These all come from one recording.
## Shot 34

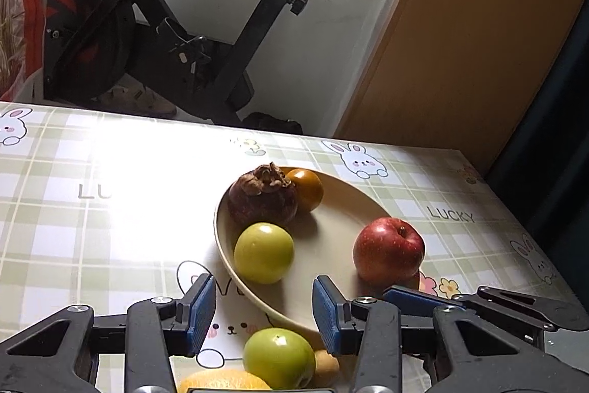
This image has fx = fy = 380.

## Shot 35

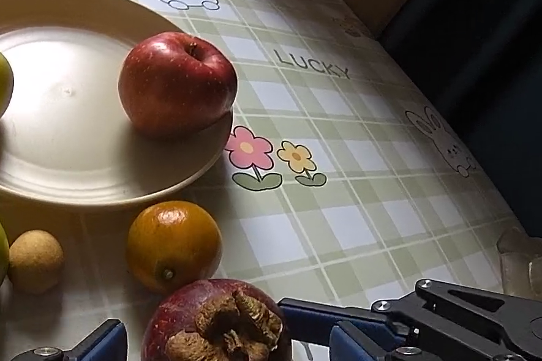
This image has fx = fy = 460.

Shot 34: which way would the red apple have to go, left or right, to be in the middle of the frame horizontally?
left

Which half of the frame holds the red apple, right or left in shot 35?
left

